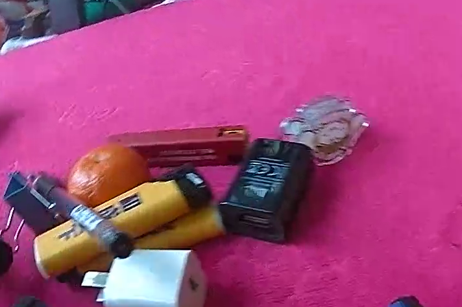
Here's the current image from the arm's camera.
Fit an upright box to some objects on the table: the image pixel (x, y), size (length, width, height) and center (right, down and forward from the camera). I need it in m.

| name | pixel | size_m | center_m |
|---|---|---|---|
| black power adapter | [267, 193] | [0.043, 0.028, 0.020] | [0.018, 0.018, 0.172] |

